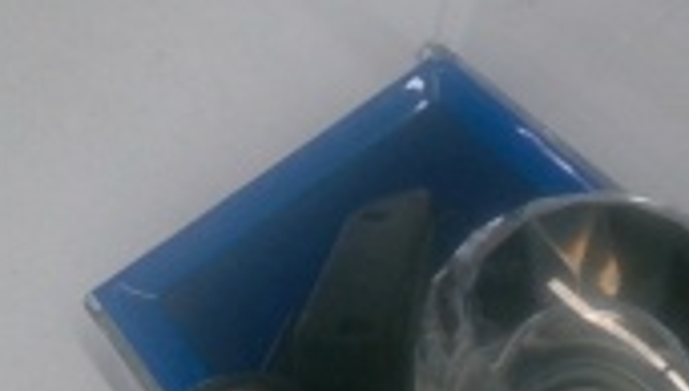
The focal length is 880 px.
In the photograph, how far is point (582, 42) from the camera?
200 millimetres

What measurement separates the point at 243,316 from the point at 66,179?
0.07 metres

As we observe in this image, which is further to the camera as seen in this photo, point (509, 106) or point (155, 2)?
point (155, 2)

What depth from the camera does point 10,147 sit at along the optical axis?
21.9 centimetres

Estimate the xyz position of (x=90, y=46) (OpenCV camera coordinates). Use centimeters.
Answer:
(-6.1, -3.6, 23.3)

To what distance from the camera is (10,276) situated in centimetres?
19.7

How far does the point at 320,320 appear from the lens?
8.0cm

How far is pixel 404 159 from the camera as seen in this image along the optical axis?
0.567 ft

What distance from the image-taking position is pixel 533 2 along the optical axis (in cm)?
21.1

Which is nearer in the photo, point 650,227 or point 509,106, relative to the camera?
point 650,227

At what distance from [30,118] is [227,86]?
4.7 cm

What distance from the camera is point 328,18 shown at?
222 millimetres

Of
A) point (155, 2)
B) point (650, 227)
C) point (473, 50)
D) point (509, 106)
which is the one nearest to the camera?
point (650, 227)

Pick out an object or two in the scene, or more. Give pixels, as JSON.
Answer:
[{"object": "faceted clear knob", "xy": [598, 364]}]

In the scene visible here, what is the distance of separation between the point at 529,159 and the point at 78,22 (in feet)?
0.43

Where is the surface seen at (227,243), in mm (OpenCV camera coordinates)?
(-21, 9, 171)

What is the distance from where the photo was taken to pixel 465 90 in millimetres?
177

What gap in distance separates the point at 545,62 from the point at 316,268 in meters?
0.08
